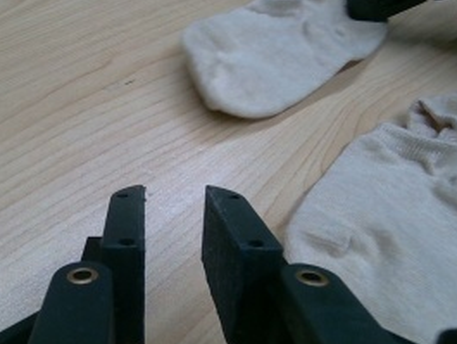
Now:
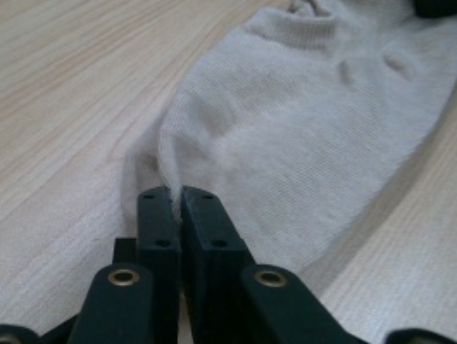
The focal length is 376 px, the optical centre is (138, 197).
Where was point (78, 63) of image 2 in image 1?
[220, 131]
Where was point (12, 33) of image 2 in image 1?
[157, 96]
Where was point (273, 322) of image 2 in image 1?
on the gripper
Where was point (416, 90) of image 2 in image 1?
out of view
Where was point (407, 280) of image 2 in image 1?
out of view
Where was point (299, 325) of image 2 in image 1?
on the gripper
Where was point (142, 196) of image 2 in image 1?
on the gripper
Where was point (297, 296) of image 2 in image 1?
on the gripper
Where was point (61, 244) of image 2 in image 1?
hidden
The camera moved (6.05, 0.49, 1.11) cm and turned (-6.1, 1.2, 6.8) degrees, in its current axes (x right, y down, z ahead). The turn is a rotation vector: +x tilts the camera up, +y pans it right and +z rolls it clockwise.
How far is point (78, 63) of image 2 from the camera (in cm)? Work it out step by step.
Same point in image 1: (220, 131)
Lens distortion: small
Without the rotation = (220, 131) rotated by (6.1, -1.2, -6.8) degrees = (203, 80)
Parallax in x = 203 − 78 = 125 px
Pixels from centre = 203 − 138 = 65 px
Depth = (focal length × move right − pixels from centre × move ahead) ÷ parallax = (376 × 6.05 − 65 × 1.11) ÷ 125 = (2274.8 − 72.15) ÷ 125 = 2202.65 ÷ 125 = 17.6 cm
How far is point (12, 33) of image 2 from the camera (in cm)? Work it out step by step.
Same point in image 1: (157, 96)
Lens distortion: small
Without the rotation = (157, 96) rotated by (6.1, -1.2, -6.8) degrees = (135, 51)
Parallax in x = 135 − 12 = 123 px
Pixels from centre = 135 − 138 = -3 px
Depth = (focal length × move right − pixels from centre × move ahead) ÷ parallax = (376 × 6.05 − (-3) × 1.11) ÷ 123 = (2274.8 − (-3.33)) ÷ 123 = 2278.13 ÷ 123 = 18.5 cm
